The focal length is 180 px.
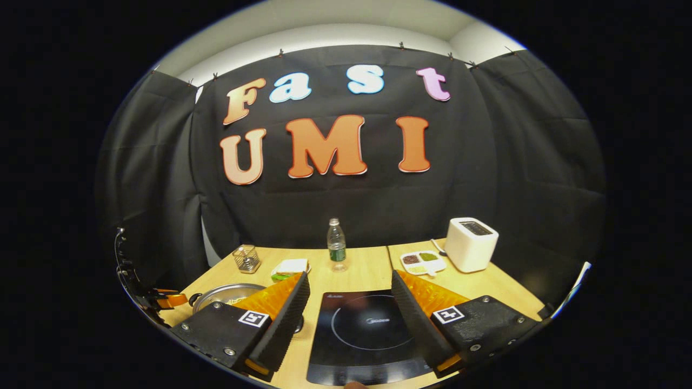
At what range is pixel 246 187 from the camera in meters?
0.747

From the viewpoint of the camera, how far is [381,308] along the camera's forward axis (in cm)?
31.9

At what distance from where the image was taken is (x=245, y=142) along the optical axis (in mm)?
697

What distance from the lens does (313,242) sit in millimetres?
793

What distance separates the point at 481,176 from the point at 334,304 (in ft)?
3.020

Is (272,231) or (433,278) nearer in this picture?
(433,278)

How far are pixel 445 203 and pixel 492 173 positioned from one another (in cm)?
38.4

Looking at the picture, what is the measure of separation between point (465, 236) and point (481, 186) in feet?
1.629

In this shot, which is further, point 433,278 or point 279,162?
point 279,162

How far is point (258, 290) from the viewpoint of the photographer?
14.11 inches

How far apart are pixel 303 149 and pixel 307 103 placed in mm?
255

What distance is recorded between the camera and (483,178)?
0.697 metres

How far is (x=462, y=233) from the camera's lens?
0.441 metres

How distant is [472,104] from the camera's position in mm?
621

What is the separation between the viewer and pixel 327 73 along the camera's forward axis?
24.73 inches

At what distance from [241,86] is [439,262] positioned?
4.386 feet

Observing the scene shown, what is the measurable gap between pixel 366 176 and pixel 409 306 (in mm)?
663

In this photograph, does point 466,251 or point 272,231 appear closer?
point 466,251

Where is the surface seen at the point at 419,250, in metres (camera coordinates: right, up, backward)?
(0.296, -0.240, -0.634)

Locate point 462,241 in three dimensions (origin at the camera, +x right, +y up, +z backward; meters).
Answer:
(0.362, -0.153, -0.437)

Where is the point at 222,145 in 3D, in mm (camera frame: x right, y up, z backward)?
(-647, 313, -684)
